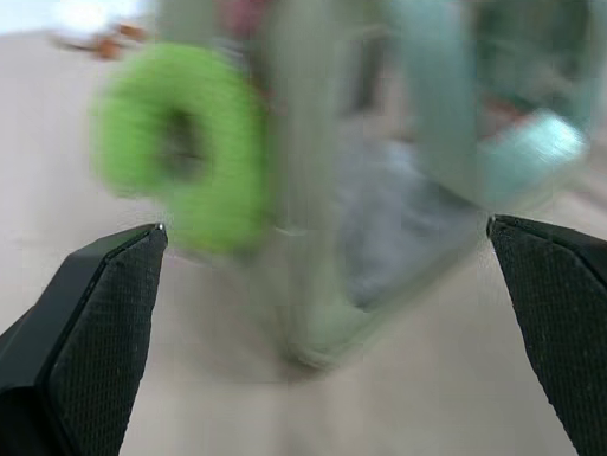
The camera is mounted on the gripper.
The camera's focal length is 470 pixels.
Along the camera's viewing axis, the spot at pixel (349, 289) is 7 inches out.
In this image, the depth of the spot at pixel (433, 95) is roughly 6 inches.
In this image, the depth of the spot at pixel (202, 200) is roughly 6 inches.
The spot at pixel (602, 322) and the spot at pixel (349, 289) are 5 inches apart.
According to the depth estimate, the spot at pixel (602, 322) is 3 inches from the camera.
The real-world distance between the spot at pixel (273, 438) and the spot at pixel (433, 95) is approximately 5 inches.
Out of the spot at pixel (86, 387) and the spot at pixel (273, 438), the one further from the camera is the spot at pixel (273, 438).
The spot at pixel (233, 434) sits 7 inches from the camera.
